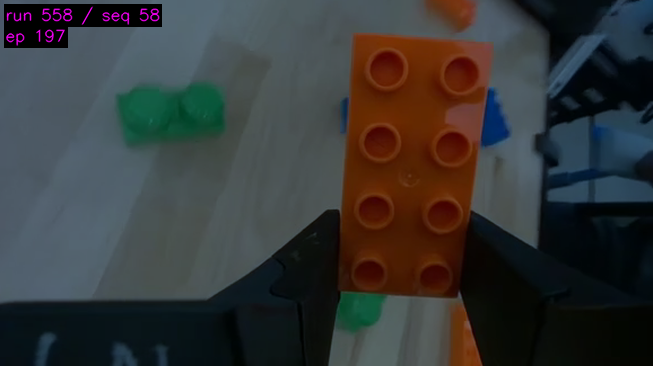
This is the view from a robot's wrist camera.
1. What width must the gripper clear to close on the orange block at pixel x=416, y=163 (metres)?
0.032 metres
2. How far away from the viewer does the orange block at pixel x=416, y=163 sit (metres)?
0.089 metres
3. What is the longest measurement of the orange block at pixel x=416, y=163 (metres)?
0.065 metres
